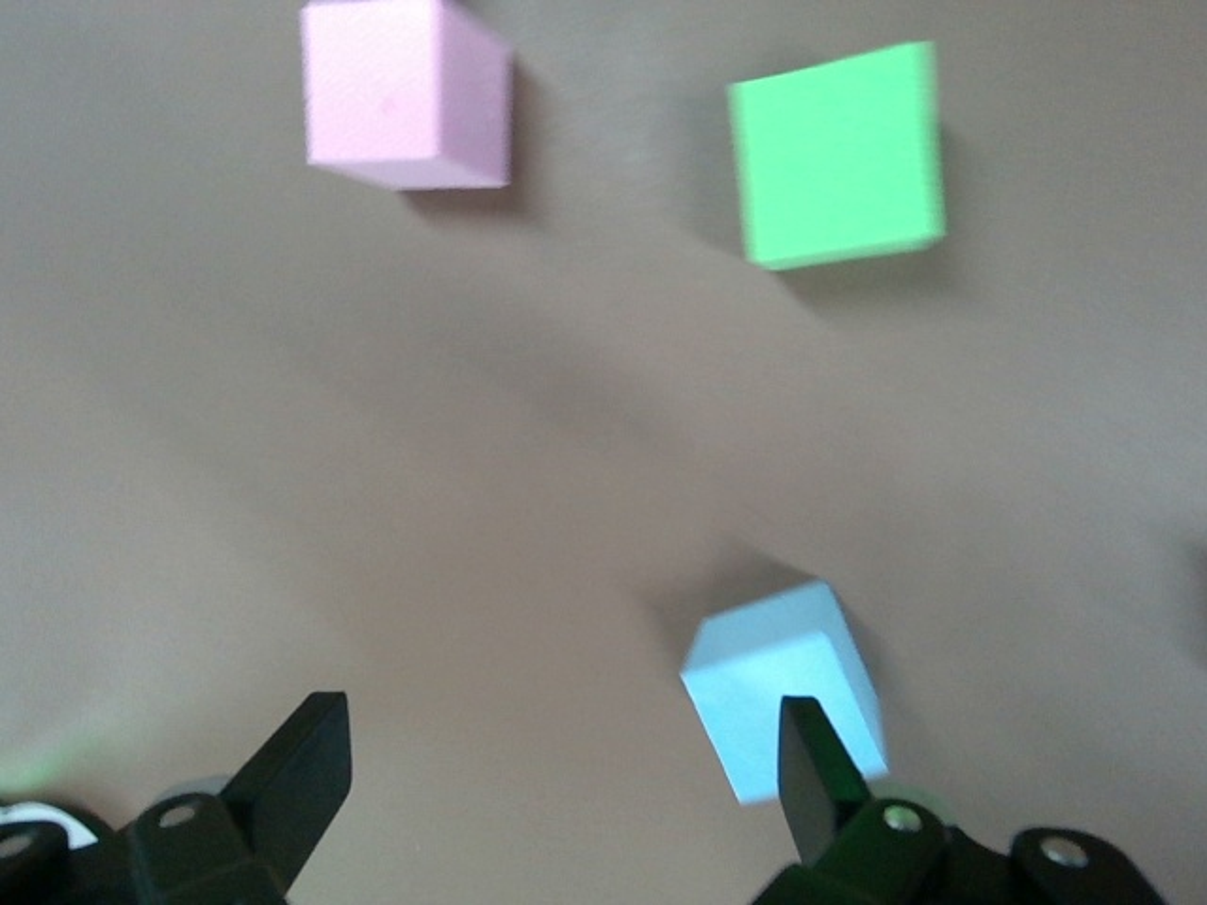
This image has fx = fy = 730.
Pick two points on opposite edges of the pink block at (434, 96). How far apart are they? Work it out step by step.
Physical span ~ 9.0 cm
Endpoints: (304, 96), (512, 96)
Apparent span = 512 - 304 = 208 px
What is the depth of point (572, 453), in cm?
35.7
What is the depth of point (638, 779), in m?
0.38
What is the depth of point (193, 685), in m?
0.46
